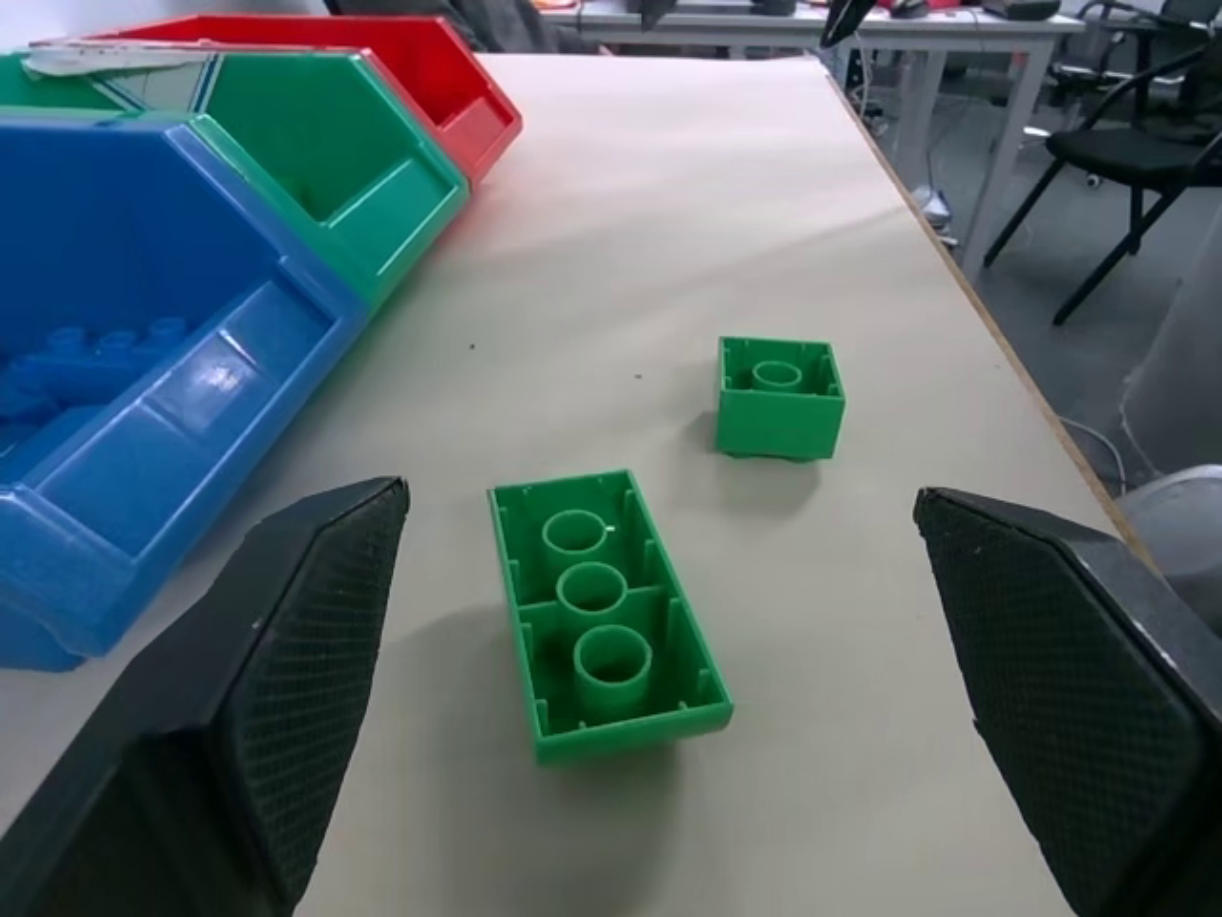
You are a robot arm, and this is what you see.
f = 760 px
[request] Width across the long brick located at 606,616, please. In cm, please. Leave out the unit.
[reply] 2.9
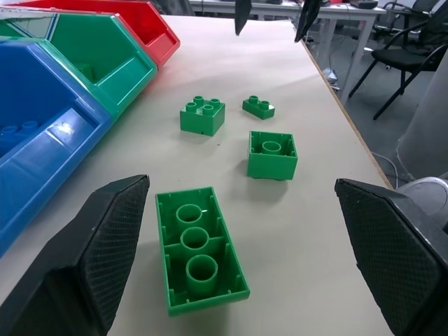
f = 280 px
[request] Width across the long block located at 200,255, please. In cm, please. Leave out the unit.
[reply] 2.8
